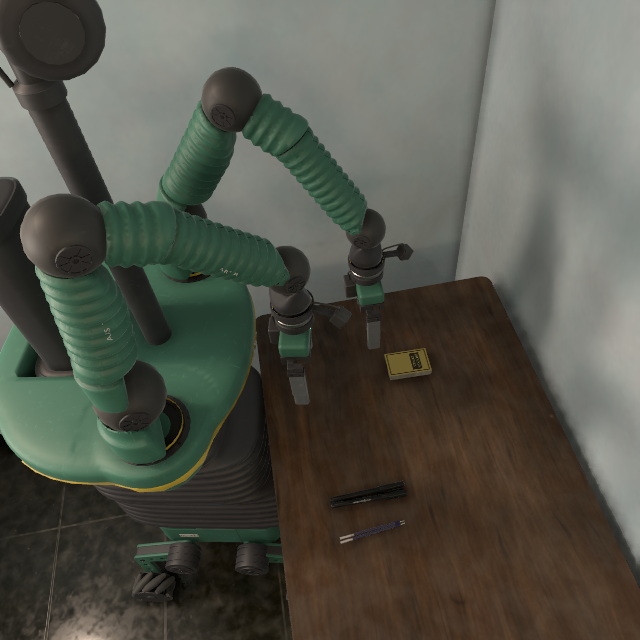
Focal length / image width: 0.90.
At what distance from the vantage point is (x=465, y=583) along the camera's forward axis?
1034 mm

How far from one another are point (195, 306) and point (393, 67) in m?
0.682

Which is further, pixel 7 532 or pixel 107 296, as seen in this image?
pixel 7 532

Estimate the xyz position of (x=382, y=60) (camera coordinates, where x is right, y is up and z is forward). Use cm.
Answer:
(13.6, 56.3, 126.5)

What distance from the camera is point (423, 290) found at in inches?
57.95

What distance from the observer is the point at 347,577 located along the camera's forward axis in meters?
1.056

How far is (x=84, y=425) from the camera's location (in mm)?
986

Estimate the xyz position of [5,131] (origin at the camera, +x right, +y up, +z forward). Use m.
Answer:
(-0.674, 0.404, 1.249)

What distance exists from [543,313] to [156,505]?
1020 mm

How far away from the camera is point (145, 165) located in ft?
4.485

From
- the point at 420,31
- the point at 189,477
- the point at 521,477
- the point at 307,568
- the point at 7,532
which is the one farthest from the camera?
the point at 7,532

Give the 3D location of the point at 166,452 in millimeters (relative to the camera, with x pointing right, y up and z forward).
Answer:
(-247, -213, 938)

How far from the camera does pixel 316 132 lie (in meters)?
1.374

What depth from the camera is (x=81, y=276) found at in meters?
0.671

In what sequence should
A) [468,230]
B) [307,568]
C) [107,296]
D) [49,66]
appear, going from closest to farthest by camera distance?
[49,66]
[107,296]
[307,568]
[468,230]

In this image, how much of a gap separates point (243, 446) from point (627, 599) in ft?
2.500

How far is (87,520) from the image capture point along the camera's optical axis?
6.380 feet

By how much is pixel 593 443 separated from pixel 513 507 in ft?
0.654

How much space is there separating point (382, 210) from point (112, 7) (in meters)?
0.802

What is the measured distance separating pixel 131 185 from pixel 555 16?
3.174ft

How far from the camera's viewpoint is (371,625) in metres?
1.004

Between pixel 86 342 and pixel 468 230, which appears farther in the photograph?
pixel 468 230

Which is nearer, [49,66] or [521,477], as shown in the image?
[49,66]
